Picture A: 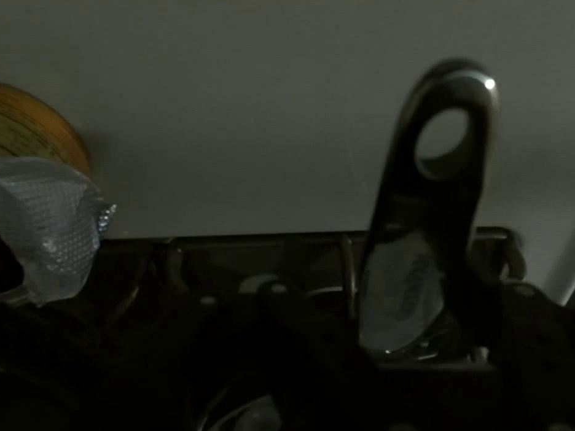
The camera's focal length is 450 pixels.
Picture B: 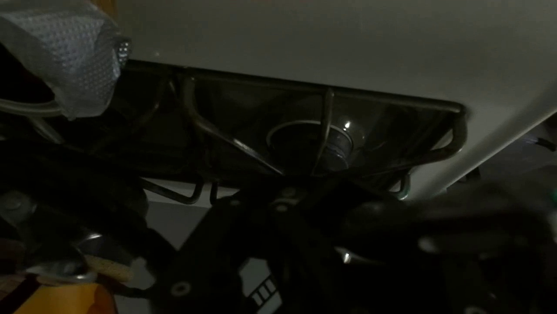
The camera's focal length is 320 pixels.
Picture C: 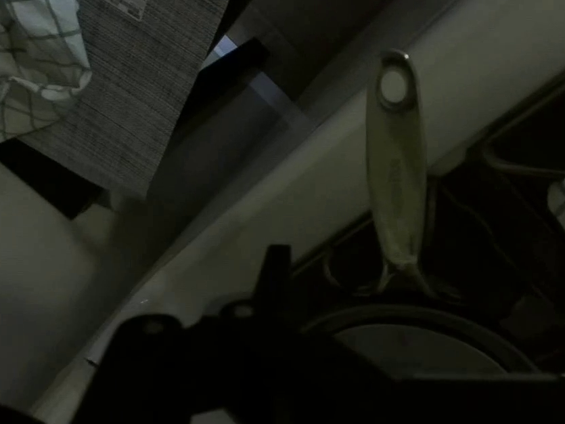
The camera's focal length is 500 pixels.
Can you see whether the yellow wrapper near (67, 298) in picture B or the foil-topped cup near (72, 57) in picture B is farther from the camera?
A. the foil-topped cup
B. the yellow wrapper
B
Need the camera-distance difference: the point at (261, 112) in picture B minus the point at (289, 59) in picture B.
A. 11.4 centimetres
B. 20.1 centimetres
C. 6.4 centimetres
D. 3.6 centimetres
C
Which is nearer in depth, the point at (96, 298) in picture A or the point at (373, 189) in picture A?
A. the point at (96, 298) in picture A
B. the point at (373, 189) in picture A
B
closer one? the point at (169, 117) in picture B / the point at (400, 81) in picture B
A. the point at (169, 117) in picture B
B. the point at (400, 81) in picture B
B
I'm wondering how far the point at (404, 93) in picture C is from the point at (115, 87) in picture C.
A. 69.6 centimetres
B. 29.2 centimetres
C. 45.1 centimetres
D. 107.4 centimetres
C
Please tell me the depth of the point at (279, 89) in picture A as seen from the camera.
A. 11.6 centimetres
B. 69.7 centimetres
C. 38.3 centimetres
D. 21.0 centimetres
D
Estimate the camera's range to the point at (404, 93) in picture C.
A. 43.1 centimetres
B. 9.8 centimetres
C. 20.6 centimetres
C
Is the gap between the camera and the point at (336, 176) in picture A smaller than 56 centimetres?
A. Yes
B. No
A
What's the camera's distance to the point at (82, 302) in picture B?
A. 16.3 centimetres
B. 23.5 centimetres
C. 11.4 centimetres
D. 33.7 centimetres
B
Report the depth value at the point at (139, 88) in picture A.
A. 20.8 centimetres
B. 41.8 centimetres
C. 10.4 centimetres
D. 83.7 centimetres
A
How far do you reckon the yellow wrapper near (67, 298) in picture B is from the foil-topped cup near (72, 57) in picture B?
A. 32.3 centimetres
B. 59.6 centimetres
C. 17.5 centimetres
C
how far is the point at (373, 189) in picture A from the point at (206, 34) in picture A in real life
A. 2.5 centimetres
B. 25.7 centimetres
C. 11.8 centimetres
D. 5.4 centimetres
C
